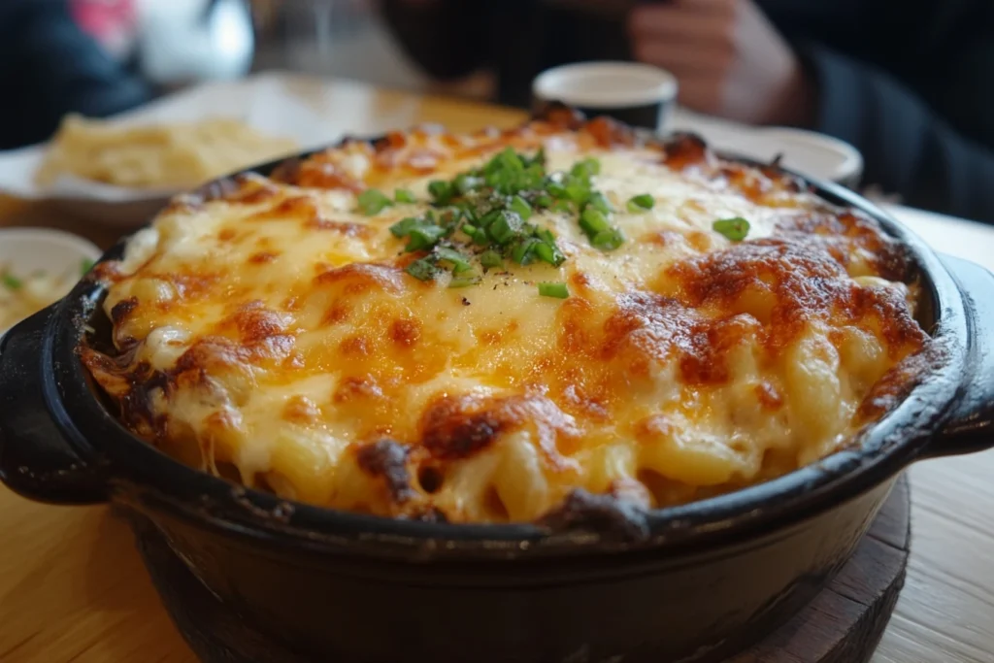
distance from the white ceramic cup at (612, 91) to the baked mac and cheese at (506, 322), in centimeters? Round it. 24 centimeters.
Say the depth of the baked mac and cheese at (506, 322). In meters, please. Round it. 0.26 meters.
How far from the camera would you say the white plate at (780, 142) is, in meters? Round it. 0.44 meters.
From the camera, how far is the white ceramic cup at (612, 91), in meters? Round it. 0.48 meters.
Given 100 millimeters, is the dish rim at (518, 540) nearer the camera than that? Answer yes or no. No.
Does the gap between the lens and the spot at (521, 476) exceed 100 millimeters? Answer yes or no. Yes.
